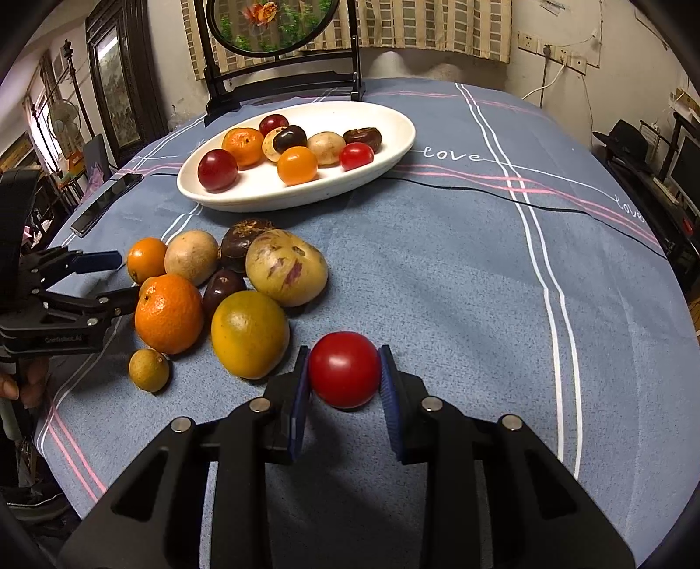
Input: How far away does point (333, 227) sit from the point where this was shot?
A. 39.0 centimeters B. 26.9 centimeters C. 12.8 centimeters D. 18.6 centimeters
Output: D. 18.6 centimeters
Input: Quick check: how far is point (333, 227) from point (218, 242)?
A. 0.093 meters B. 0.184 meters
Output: A. 0.093 meters
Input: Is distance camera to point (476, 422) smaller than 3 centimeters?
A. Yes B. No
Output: B. No
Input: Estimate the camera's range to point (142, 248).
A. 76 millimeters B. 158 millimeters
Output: B. 158 millimeters
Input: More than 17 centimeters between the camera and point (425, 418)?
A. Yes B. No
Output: B. No
